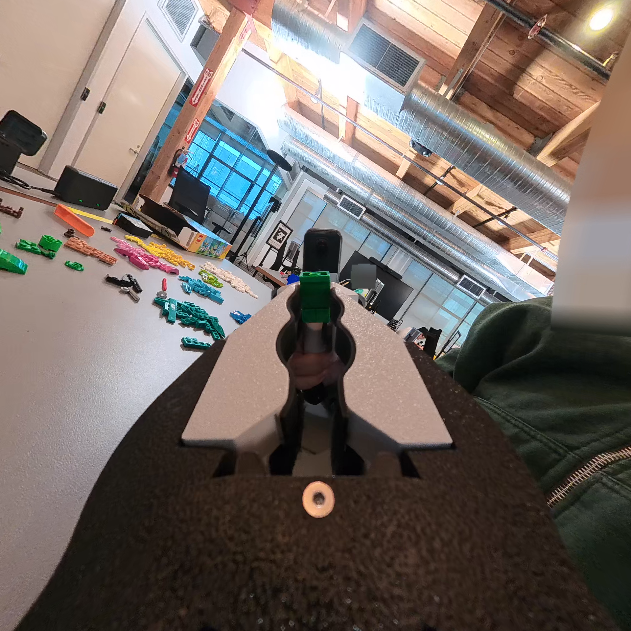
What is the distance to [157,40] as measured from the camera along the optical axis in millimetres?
3674

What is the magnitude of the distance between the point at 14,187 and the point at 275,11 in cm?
336.9

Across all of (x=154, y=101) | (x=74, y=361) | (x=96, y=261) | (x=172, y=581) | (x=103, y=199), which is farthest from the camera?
(x=154, y=101)

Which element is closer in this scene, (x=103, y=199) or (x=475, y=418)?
(x=475, y=418)

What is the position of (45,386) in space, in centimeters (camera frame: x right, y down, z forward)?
(-14.9, 3.9, 14.6)

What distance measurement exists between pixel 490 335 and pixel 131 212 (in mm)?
799

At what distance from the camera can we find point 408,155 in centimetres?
437.3

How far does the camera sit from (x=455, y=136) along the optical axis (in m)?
2.532

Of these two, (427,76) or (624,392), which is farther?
(427,76)

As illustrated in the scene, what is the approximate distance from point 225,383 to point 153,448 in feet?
0.074

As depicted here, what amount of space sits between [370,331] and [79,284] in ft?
0.977

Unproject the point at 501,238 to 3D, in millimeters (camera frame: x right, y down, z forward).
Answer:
(3488, -1446, 4969)

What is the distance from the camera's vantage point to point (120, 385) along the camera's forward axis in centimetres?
17.8

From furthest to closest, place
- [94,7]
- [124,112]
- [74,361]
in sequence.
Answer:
1. [124,112]
2. [94,7]
3. [74,361]

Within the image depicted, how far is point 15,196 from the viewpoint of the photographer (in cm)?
35.8

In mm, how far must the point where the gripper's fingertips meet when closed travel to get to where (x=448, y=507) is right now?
118

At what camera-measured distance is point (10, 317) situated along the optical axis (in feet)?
0.567

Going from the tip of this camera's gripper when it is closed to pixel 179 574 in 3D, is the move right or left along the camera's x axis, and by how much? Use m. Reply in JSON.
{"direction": "left", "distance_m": 0.021}

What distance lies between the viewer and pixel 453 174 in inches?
169.18

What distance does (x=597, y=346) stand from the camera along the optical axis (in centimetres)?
23.4

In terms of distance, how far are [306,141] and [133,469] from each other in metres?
5.904

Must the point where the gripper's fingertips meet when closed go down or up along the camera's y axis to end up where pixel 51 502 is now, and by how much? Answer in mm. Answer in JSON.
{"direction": "down", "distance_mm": 89}

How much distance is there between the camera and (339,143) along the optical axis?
15.626 ft

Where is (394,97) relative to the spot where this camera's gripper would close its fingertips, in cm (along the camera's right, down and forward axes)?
(72.6, -200.1, 229.1)

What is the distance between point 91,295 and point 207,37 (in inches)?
232.69

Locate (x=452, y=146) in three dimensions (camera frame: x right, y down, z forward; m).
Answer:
(1.348, -1.669, 2.608)

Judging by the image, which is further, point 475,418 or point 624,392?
point 624,392
